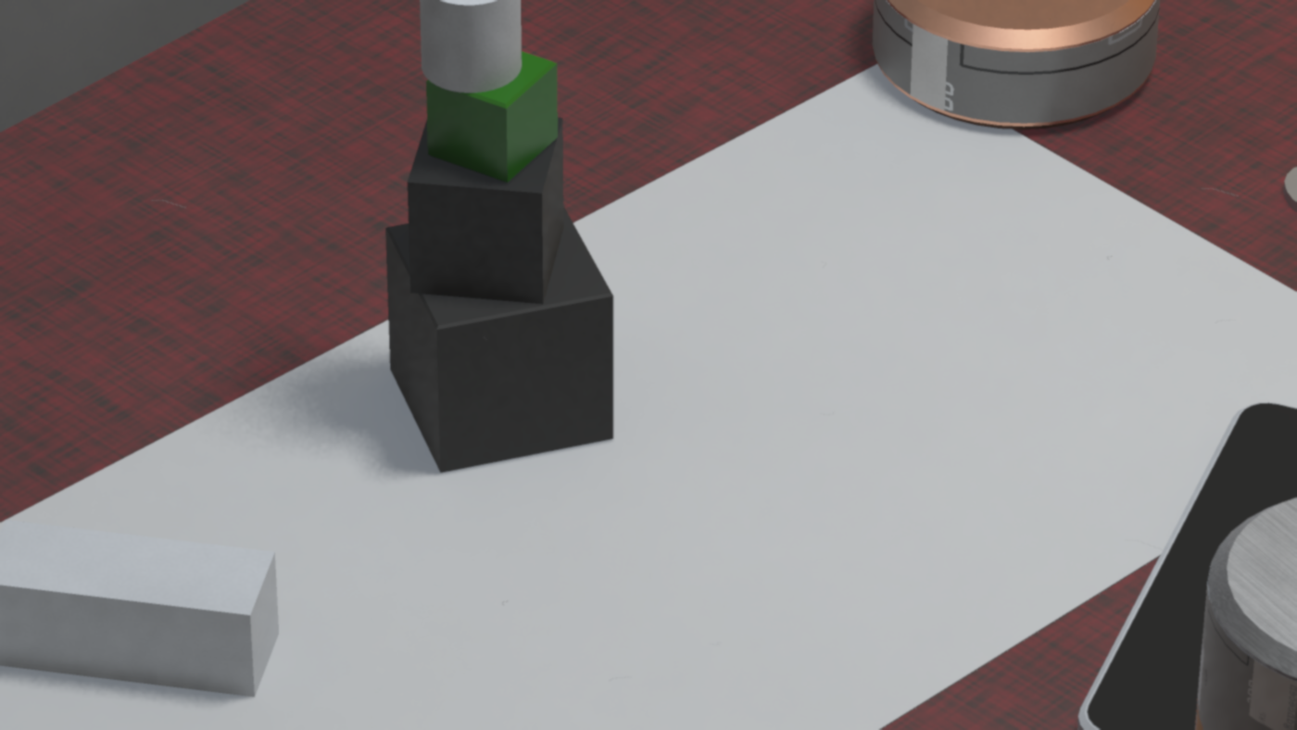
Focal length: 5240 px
Is it more than 1.9 m from the camera to the cube at (x=496, y=121)? Answer yes or no.
no
Is it more than 0.8 m from the camera to the spot at pixel (x=849, y=709)? Answer yes or no.
yes
Is it more than 1 m from the camera to the block at (x=505, y=361)? Answer yes or no.
yes
Is it more than 0.8 m from the camera to the spot at pixel (x=1114, y=376)? Answer yes or no.
yes
Is it more than 0.7 m from the camera to the spot at pixel (x=440, y=139)? Answer yes or no.
yes
Is it more than 2 m from the camera to the spot at pixel (x=961, y=685)? Answer yes or no.
no
What distance separates the cube at (x=496, y=121) from the spot at pixel (x=526, y=106)? Answer in meters. Digits only.
0.01
